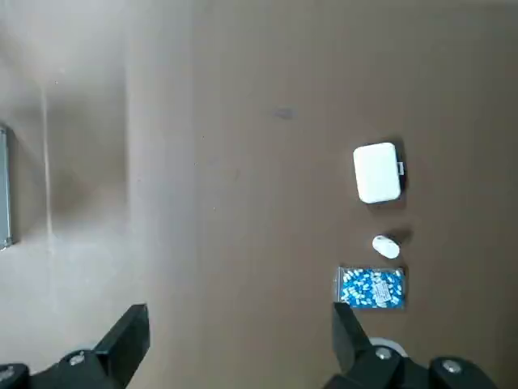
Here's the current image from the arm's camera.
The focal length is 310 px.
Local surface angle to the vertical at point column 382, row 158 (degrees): 87 degrees
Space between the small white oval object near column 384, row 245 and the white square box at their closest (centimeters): 7.0 centimeters
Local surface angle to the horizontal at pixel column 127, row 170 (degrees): 0 degrees
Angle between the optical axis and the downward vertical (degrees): 6 degrees
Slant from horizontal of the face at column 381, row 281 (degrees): 4 degrees
